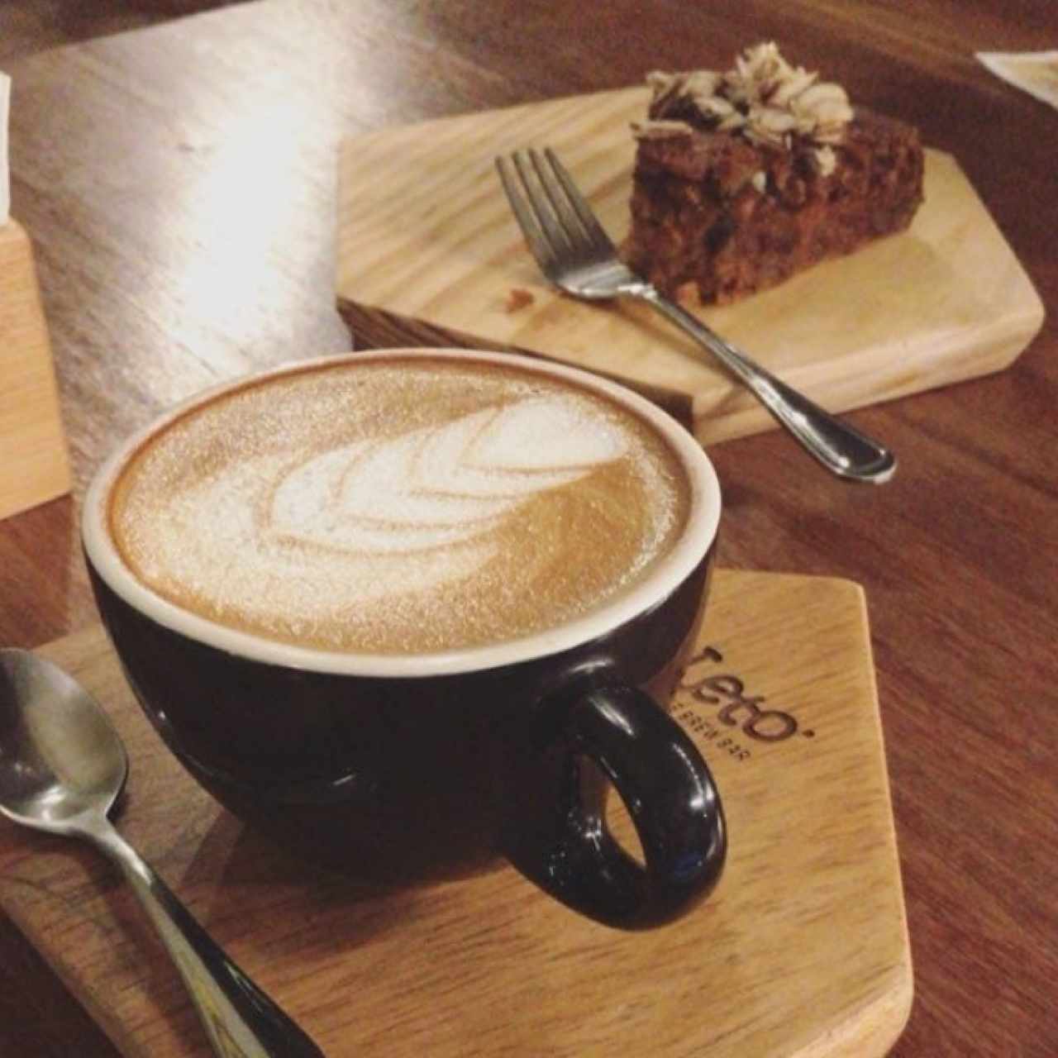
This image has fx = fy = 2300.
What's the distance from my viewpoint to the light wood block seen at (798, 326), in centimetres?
64.1
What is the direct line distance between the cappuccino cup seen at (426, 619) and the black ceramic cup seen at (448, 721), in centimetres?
2.1
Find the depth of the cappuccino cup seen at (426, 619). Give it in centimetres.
42.9
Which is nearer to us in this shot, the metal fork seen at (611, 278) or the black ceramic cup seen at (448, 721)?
black ceramic cup
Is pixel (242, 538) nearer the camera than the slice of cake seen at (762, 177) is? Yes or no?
Yes.
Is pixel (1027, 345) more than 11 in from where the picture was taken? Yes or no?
Yes.
